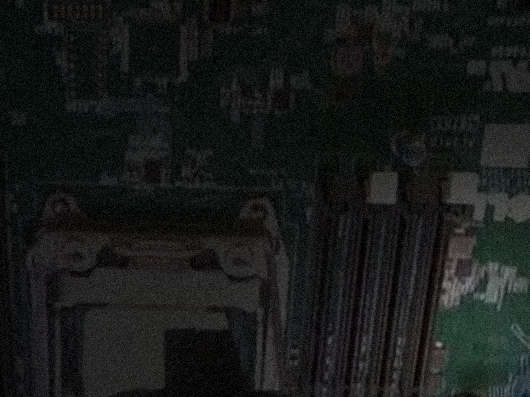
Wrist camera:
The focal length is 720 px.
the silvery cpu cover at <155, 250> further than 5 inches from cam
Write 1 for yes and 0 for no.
1
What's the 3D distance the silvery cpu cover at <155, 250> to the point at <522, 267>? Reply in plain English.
It's about 4.1 inches.
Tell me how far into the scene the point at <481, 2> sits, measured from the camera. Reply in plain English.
Looks like 7.6 inches.
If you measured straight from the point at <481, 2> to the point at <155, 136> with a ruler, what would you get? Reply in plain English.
Straight line: 3.6 inches.
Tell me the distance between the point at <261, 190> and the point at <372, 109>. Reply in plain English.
approx 1.5 inches
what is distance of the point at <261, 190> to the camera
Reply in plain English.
The depth is 8.1 inches.
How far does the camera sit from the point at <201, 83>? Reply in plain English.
7.6 inches from the camera.
